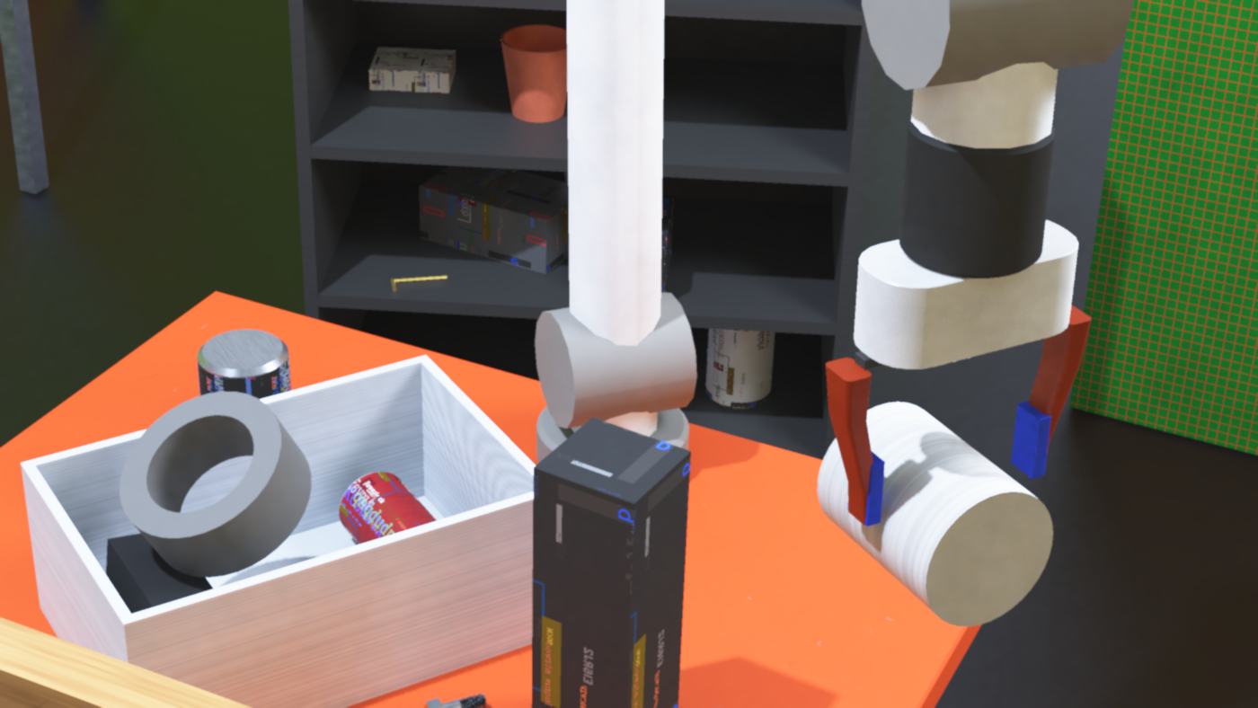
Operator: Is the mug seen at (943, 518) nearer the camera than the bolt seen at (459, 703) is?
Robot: Yes
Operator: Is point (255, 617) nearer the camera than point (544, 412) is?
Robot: Yes
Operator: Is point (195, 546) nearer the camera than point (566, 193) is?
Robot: Yes
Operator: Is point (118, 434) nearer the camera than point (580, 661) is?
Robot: No
